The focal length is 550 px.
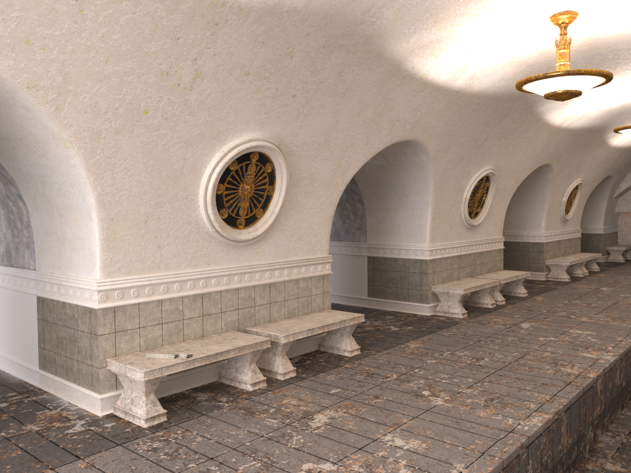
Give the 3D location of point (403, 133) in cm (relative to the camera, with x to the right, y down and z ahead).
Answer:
(124, -145, 769)

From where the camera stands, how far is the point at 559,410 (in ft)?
16.4

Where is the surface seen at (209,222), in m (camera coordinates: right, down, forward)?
(-1.10, -0.14, 5.69)

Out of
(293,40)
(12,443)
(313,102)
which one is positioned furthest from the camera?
(313,102)

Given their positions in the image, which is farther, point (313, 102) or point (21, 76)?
point (313, 102)

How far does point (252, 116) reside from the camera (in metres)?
5.59

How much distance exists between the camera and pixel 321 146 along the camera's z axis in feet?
21.7

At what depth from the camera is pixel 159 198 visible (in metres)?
5.23

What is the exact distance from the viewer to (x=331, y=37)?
537cm

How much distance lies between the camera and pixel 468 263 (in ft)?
34.9

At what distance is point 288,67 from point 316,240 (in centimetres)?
246

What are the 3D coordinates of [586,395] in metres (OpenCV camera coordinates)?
(2.82, 1.65, 5.68)

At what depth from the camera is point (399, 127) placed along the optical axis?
7.51m

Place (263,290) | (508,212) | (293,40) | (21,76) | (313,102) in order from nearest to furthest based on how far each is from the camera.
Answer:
(21,76), (293,40), (313,102), (263,290), (508,212)

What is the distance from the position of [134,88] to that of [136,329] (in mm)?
2217

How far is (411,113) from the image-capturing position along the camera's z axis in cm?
745

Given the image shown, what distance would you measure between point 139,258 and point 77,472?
6.49 feet

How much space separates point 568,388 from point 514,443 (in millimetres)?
1628

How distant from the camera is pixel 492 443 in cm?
428

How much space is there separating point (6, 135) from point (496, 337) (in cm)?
652

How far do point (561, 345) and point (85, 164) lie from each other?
623 cm

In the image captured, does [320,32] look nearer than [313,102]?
Yes

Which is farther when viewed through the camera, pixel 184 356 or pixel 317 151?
pixel 317 151
